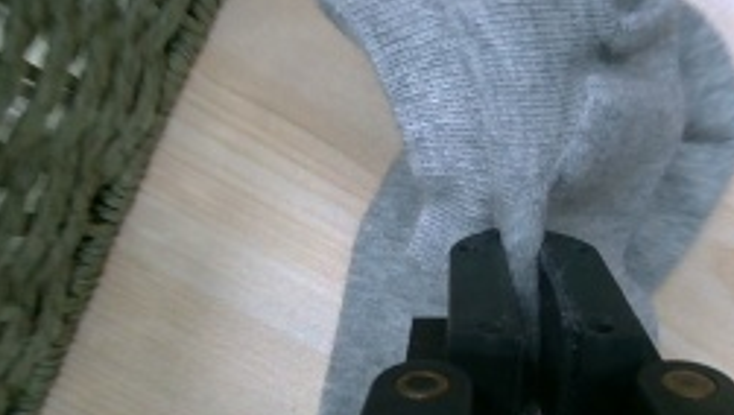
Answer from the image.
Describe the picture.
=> A black gripper pinches a piece of grey knitted fabric above a pale wooden surface, with a dark green woven item at the left.
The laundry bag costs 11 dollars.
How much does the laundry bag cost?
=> The laundry bag costs 11 dollars.
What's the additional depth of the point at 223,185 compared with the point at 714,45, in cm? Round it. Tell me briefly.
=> The point at 223,185 is 4 centimeters farther back.
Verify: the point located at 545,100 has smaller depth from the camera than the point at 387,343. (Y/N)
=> Y.
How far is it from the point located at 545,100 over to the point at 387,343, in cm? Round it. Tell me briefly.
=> Straight line: 6 centimeters.
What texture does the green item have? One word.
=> Woven
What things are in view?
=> A grey knitted cloth item, a green woven item, a black gripper and a light wooden surface are in view.
